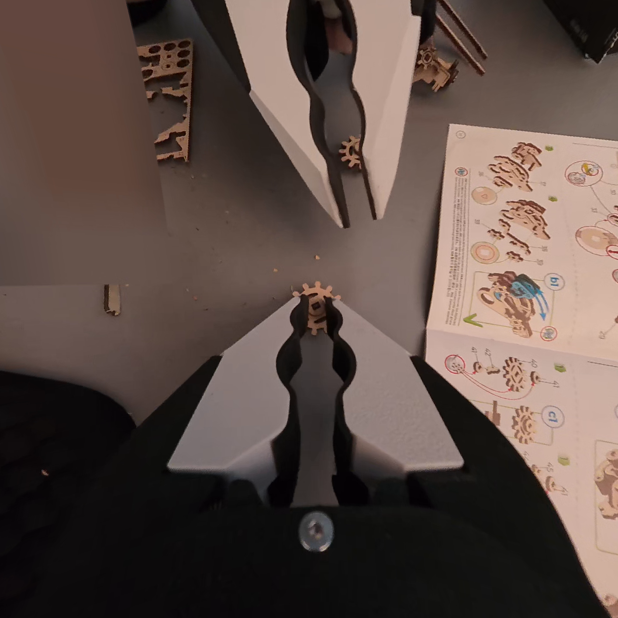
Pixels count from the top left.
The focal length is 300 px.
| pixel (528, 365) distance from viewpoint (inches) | 6 |
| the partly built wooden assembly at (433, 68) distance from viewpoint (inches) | 8 |
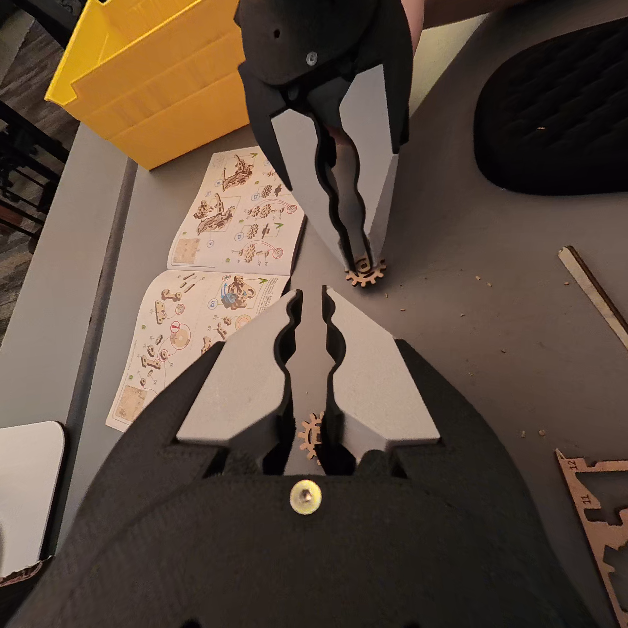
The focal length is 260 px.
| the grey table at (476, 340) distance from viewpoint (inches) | 6 |
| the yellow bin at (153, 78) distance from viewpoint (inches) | 10 |
